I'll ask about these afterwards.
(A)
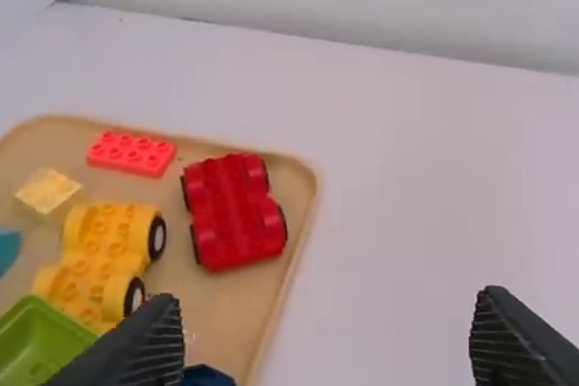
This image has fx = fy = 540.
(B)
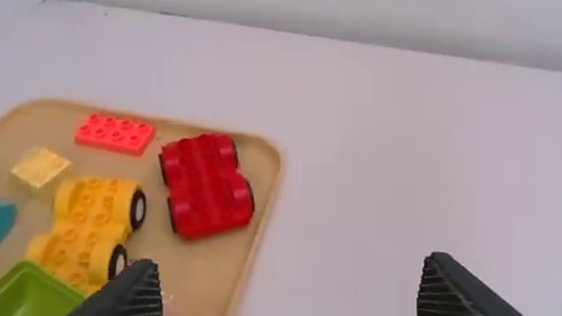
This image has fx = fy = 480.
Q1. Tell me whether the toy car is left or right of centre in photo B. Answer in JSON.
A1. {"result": "left"}

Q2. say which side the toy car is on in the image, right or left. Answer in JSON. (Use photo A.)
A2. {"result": "left"}

